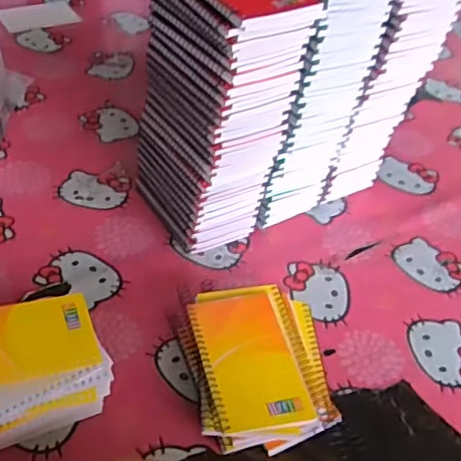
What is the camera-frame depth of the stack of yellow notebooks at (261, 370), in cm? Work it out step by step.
Opposite edges: (240, 287), (277, 454)
Physical span parallel to the image plane ≈ 15.4 cm
Span in pixels = √((277 − 240)² + (454 − 287)²) = 171 px
Focal length ≈ 600 px
Distance from the camera = focal length × physical span / span in pixels = 600 × 15.4 / 171 = 54.0 cm
